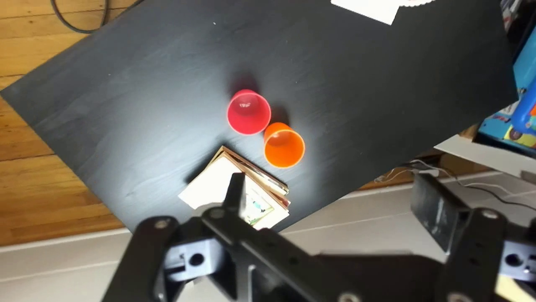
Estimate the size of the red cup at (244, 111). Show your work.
Real span ≈ 9.4 cm
Endpoints: (229, 102), (268, 125)
Span in pixels = √((268 - 229)² + (125 - 102)²) = 45 px
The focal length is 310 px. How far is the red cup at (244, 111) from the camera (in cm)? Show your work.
Depth = focal length × real span / span in pixels = 310 × 9.4 / 45 = 64.8 cm
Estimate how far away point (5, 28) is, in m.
1.100
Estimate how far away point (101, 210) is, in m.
1.403
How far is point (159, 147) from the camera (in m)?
0.626
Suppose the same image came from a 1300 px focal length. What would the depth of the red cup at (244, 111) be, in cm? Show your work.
Depth = focal length × real span / span in pixels = 1300 × 9.4 / 45 = 271.6 cm
